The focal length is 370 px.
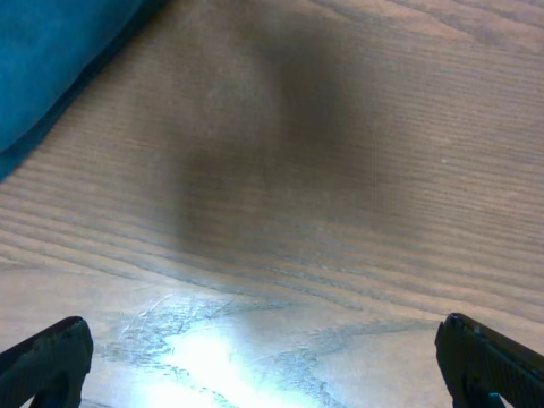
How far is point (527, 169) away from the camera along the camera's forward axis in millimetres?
233

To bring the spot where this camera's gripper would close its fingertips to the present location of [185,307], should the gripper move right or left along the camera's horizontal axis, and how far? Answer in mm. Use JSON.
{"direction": "left", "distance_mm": 47}

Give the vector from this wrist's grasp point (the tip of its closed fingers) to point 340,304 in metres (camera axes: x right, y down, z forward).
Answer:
(0.043, 0.025, 0.121)

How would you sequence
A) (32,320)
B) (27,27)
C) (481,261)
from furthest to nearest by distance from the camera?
1. (481,261)
2. (32,320)
3. (27,27)

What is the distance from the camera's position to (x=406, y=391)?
0.702ft

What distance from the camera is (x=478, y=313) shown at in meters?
0.222

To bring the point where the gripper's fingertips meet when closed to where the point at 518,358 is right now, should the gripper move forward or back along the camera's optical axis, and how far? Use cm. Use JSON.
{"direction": "back", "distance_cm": 2.4}

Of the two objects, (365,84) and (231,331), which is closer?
(231,331)

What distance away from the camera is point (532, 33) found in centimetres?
24.3

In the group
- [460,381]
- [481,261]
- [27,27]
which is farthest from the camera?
[481,261]

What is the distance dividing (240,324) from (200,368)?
0.033 metres

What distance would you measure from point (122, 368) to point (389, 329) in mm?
154

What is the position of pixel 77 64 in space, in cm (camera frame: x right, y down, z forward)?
(-8.8, -6.4, 16.5)

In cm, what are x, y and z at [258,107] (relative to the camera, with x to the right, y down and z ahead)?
(-0.8, -5.9, 22.4)

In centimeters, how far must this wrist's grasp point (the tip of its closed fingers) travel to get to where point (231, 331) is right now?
12.3

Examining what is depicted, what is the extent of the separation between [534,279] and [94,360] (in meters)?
0.265

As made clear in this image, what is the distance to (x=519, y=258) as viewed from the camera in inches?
8.94

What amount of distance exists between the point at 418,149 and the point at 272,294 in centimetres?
12.6

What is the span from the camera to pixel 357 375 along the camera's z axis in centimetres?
21.3

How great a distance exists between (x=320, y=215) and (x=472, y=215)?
95 millimetres

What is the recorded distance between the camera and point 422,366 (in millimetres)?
216

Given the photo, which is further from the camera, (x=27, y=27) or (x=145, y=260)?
(x=145, y=260)

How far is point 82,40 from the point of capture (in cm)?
15.8

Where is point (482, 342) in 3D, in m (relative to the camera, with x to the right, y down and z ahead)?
(0.045, 0.030, 0.078)

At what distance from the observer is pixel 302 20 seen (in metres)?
0.232

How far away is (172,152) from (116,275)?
0.257 ft
